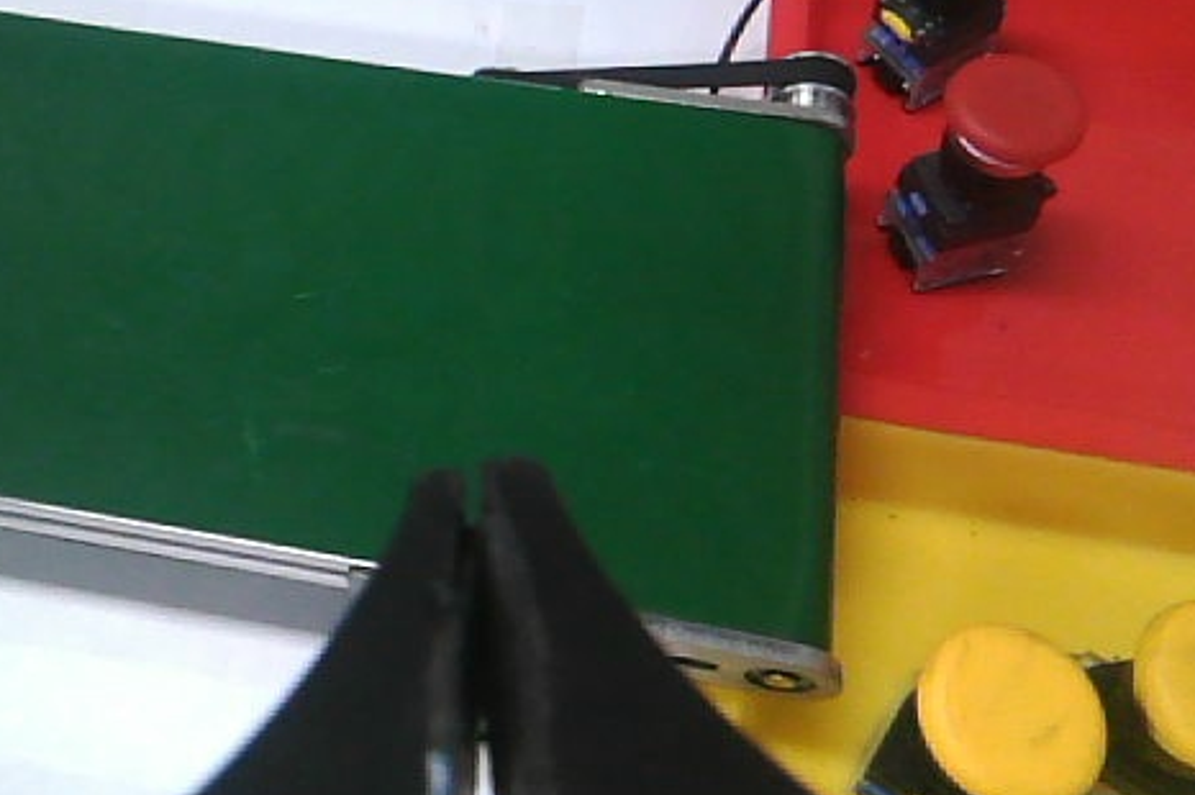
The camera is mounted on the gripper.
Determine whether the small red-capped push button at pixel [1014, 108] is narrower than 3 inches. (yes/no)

Yes

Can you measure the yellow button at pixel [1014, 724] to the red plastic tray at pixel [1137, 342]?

7.0 inches

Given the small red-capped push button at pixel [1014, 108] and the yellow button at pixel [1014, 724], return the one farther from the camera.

The small red-capped push button

